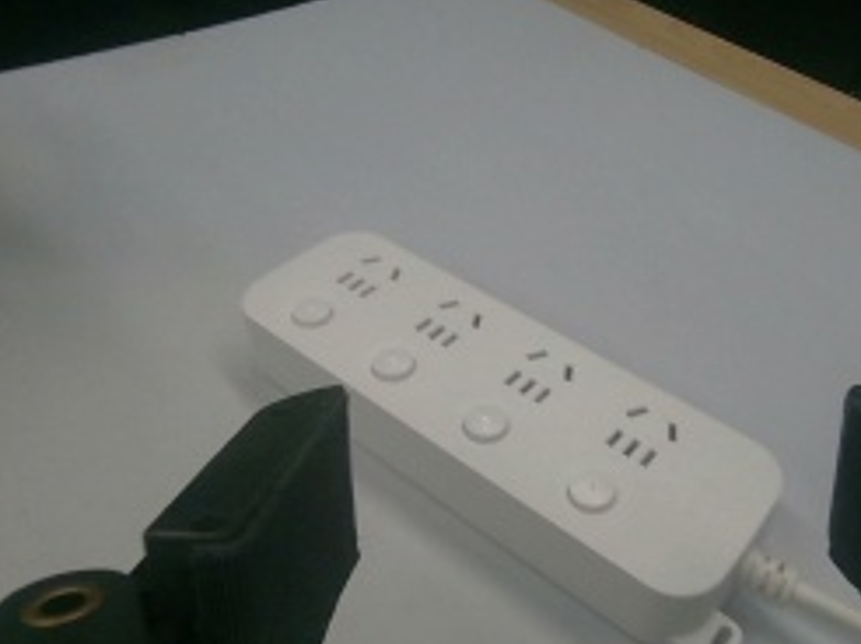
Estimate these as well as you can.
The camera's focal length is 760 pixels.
### Judging by the image, how wide do you think the strip is (centimeters)?
7.4 cm

### Depth of the strip from the viewer (centimeters)?
25.3 cm

